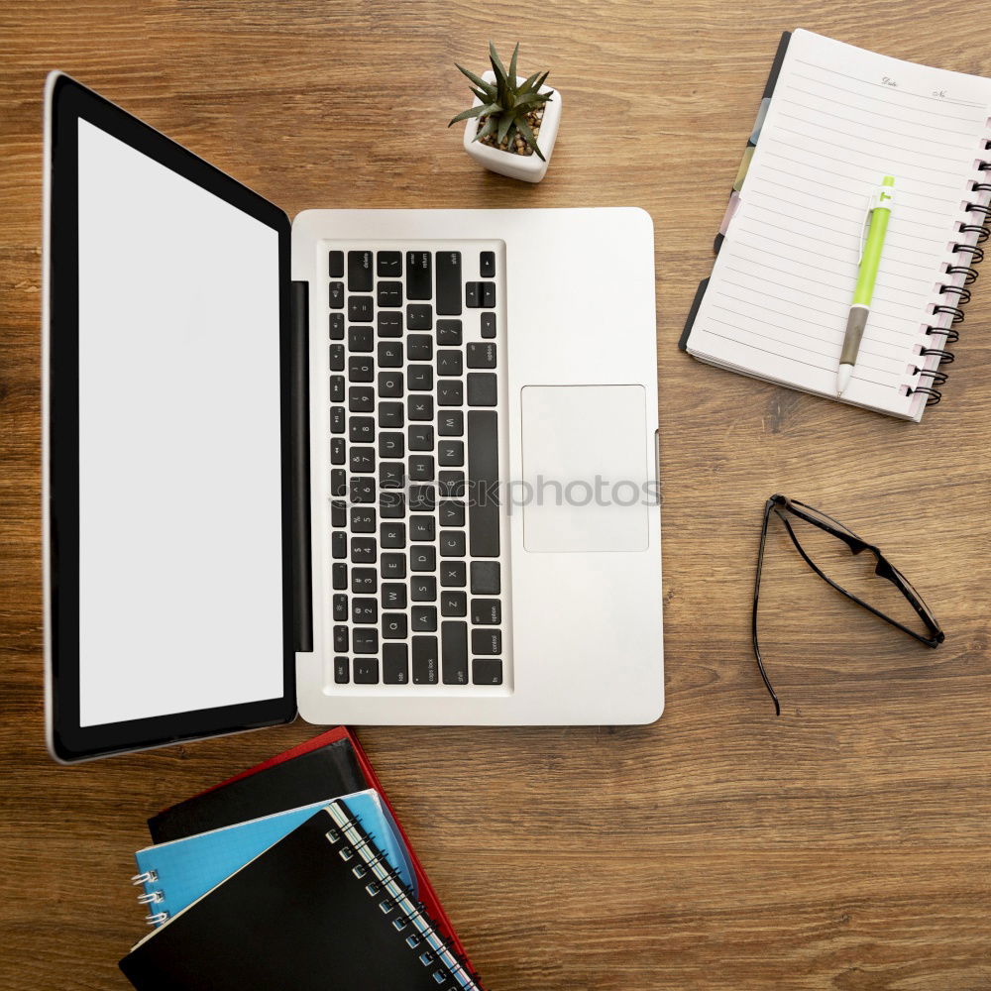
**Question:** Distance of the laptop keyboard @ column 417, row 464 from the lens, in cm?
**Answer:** Around 71.6 centimetres

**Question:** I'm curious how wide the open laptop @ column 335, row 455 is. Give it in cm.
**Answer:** Around 34.9 centimetres

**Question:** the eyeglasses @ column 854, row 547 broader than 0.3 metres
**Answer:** No

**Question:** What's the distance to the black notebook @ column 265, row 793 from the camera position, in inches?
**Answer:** Around 28.4 inches

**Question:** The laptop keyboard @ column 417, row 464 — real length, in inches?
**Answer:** Around 10.8 inches

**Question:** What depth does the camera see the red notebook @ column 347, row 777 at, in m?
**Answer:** Around 0.716 metres

